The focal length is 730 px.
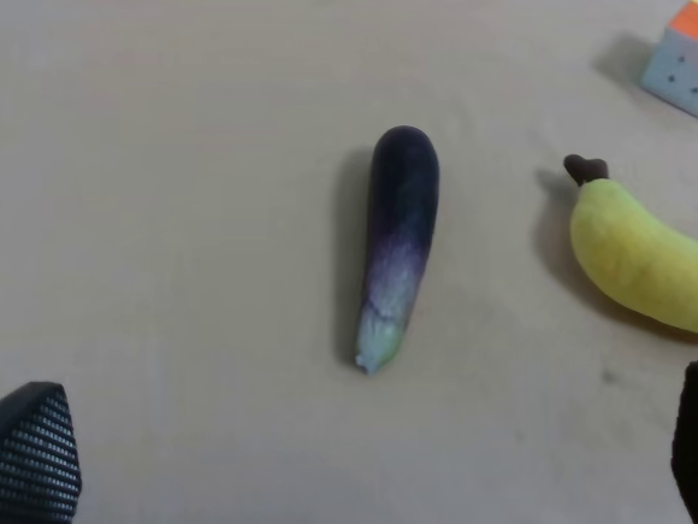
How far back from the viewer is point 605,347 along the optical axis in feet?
1.364

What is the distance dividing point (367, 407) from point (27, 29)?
0.372 meters

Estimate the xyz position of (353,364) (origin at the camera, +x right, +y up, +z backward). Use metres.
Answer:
(0.002, -0.056, -0.402)

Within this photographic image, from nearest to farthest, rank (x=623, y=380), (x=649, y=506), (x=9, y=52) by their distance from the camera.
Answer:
(x=649, y=506) → (x=623, y=380) → (x=9, y=52)

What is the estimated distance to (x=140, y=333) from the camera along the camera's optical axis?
1.330ft

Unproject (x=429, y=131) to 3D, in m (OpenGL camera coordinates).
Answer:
(0.055, 0.089, -0.500)

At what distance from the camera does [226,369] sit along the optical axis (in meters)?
0.397

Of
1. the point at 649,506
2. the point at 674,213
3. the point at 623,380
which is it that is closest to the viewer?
the point at 649,506

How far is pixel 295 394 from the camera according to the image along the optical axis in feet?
1.281

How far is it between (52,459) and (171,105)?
41.7 cm

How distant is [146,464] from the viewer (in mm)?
366

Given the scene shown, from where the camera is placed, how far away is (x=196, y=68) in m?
0.521

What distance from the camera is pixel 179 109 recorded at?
499 millimetres

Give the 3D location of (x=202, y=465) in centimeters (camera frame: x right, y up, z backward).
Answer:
(-7.2, -10.1, -36.8)

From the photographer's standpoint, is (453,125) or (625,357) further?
(453,125)

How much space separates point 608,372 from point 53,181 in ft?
1.142

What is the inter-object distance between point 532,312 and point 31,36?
1.300ft

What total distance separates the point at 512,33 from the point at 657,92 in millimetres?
115

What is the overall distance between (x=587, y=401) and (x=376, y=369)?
11.5 cm

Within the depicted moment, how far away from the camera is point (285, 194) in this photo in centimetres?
46.4

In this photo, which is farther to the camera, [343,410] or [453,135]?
[453,135]

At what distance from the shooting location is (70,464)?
0.394 ft

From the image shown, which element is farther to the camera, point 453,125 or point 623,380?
point 453,125
